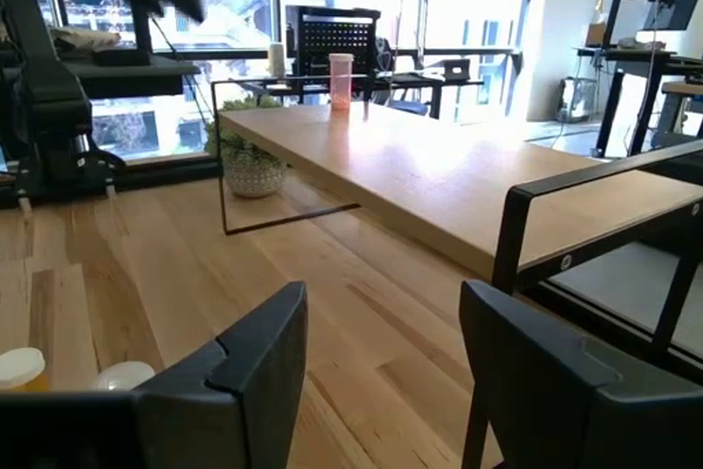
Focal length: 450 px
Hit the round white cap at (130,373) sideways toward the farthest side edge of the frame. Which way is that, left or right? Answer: right
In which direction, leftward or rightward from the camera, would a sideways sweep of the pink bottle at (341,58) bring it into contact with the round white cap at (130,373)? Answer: leftward
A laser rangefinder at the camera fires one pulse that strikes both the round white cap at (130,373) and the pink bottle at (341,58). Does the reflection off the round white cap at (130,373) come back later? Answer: no
